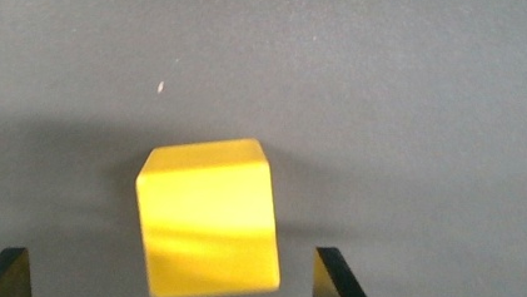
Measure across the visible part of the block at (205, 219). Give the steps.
Actual size ≈ 4.9 cm
Edges: (141, 226), (274, 213)
Size in pixels = √((274 − 141)² + (226 − 213)²) = 134 px
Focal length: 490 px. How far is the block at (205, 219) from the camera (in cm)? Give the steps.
Depth = focal length × actual size / size in pixels = 490 × 4.9 / 134 = 17.9 cm
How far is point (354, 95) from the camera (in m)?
0.224
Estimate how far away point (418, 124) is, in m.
0.225
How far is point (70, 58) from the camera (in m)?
0.226
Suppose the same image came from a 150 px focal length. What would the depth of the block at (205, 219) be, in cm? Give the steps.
Depth = focal length × actual size / size in pixels = 150 × 4.9 / 134 = 5.5 cm
